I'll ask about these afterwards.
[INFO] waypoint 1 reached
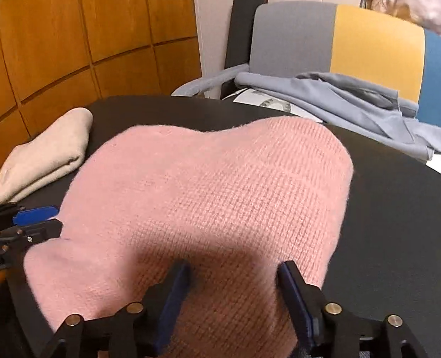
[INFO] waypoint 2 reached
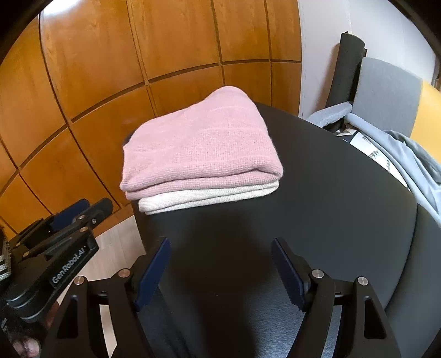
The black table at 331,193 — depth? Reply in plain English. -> The black table at 331,193 has a depth from the camera of 27.6 cm.
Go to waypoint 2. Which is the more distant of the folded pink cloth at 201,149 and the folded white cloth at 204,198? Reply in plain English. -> Looking at the folded pink cloth at 201,149 and the folded white cloth at 204,198, the one further back is the folded white cloth.
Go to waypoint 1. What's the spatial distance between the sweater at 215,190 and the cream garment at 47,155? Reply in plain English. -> The cream garment at 47,155 lies at a distance from the sweater at 215,190 of about 39.7 cm.
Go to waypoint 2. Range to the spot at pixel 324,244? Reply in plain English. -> The spot at pixel 324,244 is at a depth of 21.4 cm.
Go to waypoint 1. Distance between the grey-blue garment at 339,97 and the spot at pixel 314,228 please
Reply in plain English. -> The spot at pixel 314,228 lies at a distance from the grey-blue garment at 339,97 of about 66.4 cm.
